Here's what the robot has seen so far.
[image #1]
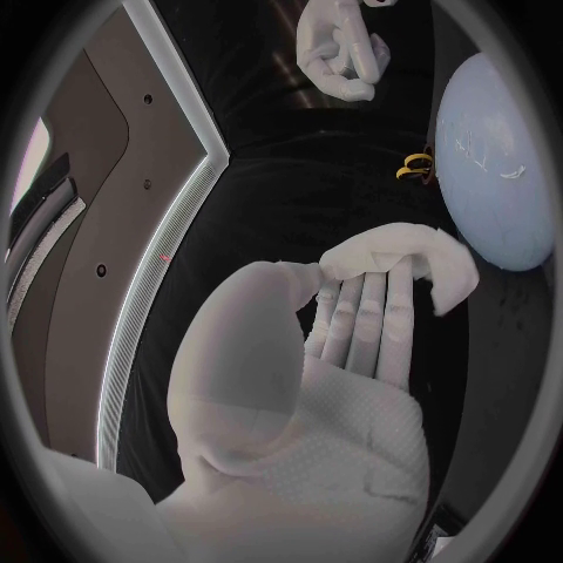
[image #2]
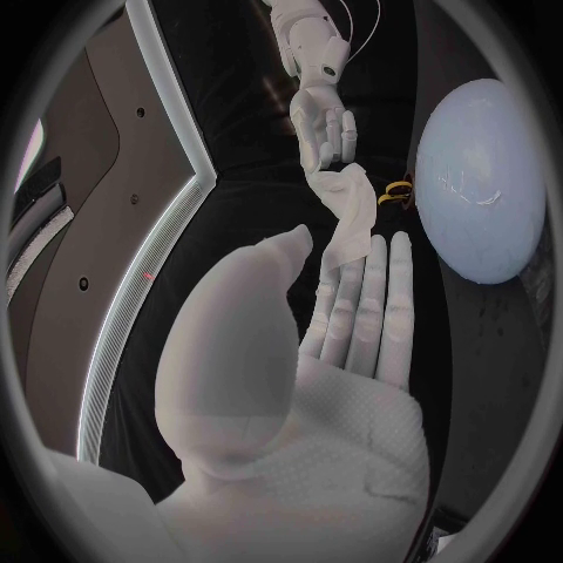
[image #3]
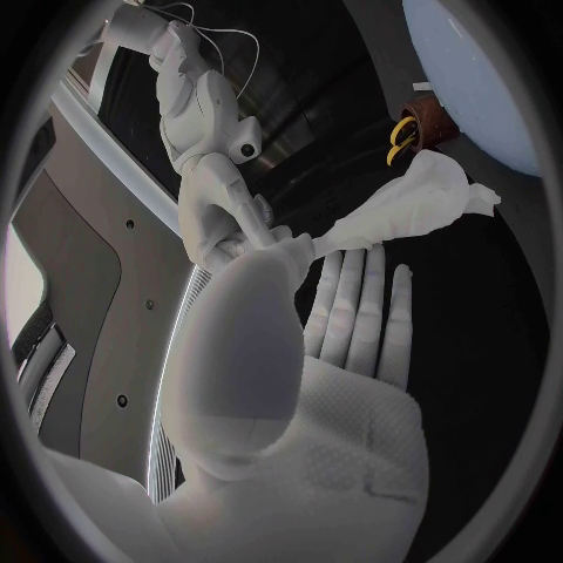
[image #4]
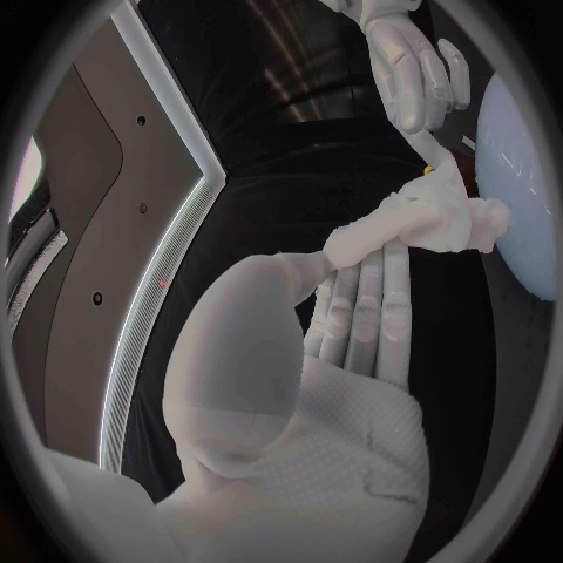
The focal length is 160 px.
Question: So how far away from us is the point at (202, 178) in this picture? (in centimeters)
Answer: Looks like 127.1cm.

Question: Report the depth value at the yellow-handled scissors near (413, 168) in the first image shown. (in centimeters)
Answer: That's 25.1cm.

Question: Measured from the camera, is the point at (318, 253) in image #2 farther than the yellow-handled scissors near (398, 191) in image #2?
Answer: yes

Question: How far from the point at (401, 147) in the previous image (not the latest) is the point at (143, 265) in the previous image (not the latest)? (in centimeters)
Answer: Straight line: 160.2cm.

